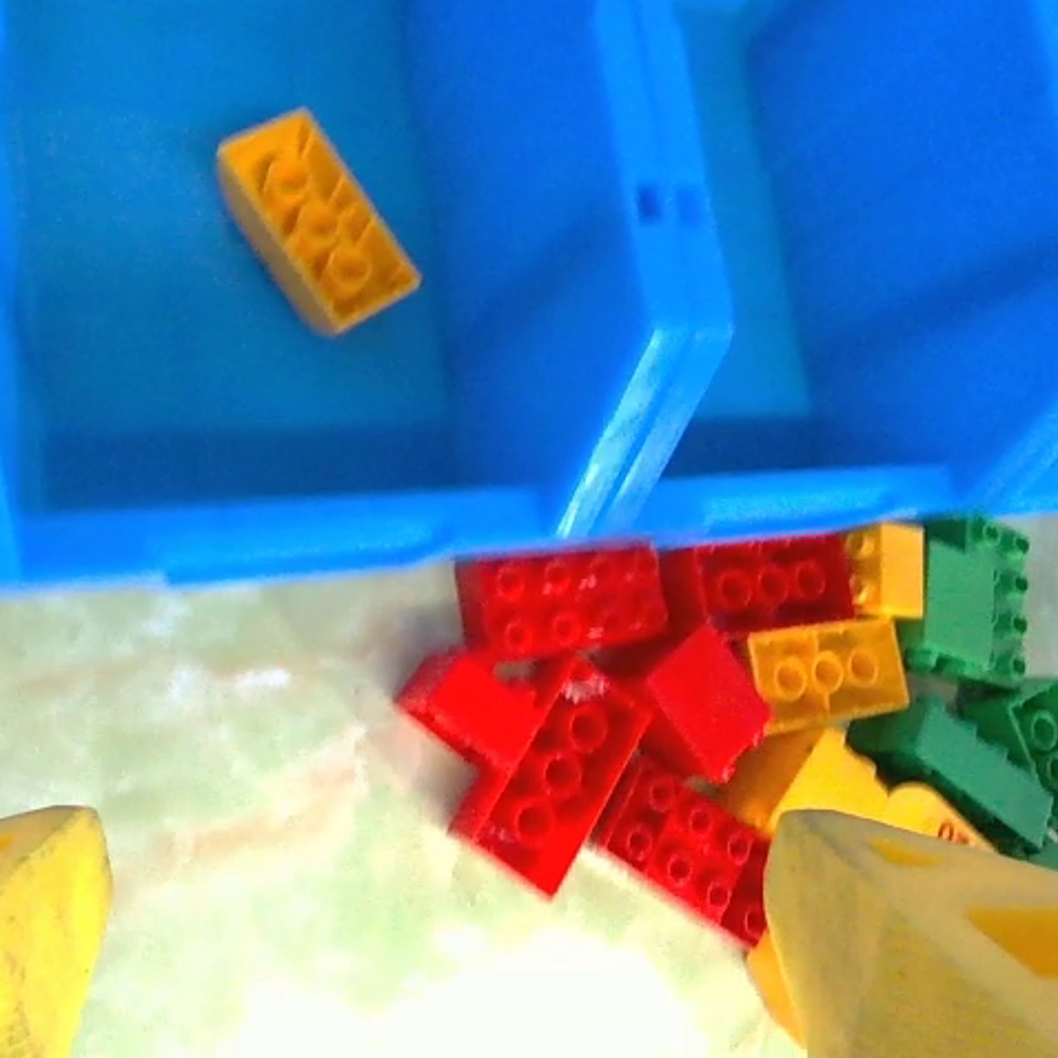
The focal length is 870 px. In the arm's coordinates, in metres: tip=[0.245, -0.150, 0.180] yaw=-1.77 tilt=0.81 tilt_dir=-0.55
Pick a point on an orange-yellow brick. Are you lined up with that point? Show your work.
Orange-yellow brick: at (296, 198)
Where the gripper would land if it went straight down: (235, 756)
Offset right in the picture: about 0.003 m
Offset up in the picture: about 0.162 m
Picture right, in the arm's axes = (cos(yaw), sin(yaw)) = (cos(-1.77), sin(-1.77)) = (-0.198, -0.980)
Picture up, in the arm's axes = (-sin(yaw), cos(yaw)) = (0.980, -0.198)
Move = offset right * picture right + offset up * picture up = 0.003 * (-0.198, -0.980) + 0.162 * (0.980, -0.198) = (0.158, -0.035) m
New position = tip + move = (0.245, -0.150) + (0.158, -0.035) = (0.403, -0.185) m
Length of the move = sqrt(0.158^2 + (-0.035)^2) = 0.162 m
Lined up (within 0.02 m)? 0.162 >= 0.02, so no
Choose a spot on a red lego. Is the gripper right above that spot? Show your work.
Red lego: at (531, 815)
Where the gripper would land if it went straight down: (235, 756)
Offset right in the picture: about 0.084 m
Offset up in the picture: about -0.016 m
Picture right, in the arm's axes = (cos(yaw), sin(yaw)) = (cos(-1.77), sin(-1.77)) = (-0.198, -0.980)
Picture up, in the arm's axes = (-sin(yaw), cos(yaw)) = (0.980, -0.198)
Move = offset right * picture right + offset up * picture up = 0.084 * (-0.198, -0.980) + (-0.016) * (0.980, -0.198) = (-0.032, -0.079) m
New position = tip + move = (0.245, -0.150) + (-0.032, -0.079) = (0.213, -0.229) m
Length of the move = sqrt((-0.032)^2 + (-0.079)^2) = 0.085 m
Lined up (within 0.02 m)? 0.085 >= 0.02, so no
